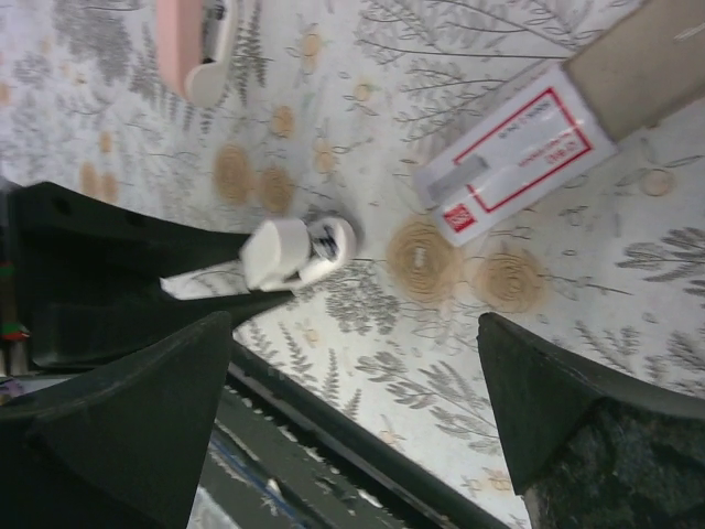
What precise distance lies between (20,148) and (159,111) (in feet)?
1.022

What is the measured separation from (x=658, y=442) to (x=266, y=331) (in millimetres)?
252

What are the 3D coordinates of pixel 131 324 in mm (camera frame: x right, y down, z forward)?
(-97, 24, 185)

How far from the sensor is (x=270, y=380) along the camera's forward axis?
303 millimetres

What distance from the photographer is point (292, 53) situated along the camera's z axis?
23.3cm

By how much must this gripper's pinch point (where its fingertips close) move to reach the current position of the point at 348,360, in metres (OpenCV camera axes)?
(-0.004, 0.034, 0.100)

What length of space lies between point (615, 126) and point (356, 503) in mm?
244

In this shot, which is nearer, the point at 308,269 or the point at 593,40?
the point at 593,40

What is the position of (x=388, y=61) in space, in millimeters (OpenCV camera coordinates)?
(15, -97, 200)

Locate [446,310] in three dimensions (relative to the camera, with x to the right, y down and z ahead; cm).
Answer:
(4.3, 1.9, 20.5)

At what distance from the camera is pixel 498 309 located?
0.190 m

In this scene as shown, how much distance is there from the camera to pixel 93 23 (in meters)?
0.353

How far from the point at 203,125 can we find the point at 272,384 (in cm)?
18.4

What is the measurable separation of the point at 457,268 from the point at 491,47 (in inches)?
3.65

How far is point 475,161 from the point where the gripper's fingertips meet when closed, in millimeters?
78

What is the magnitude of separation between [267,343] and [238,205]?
0.307 feet

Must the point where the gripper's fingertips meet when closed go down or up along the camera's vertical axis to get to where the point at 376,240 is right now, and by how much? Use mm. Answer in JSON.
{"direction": "up", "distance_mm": 33}

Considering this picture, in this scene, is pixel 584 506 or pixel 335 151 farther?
pixel 335 151

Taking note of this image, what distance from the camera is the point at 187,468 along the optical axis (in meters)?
0.111

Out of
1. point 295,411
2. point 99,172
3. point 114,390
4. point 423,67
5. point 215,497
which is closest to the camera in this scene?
point 114,390

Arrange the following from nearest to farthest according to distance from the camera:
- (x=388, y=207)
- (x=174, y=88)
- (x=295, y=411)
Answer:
(x=388, y=207)
(x=174, y=88)
(x=295, y=411)

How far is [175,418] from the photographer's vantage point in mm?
104

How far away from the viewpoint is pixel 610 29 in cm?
14.7

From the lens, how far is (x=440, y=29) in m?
0.183

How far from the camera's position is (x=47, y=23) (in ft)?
1.319

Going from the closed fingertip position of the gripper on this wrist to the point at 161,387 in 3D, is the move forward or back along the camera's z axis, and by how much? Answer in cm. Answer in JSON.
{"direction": "back", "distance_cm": 5.3}

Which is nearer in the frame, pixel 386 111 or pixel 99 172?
pixel 386 111
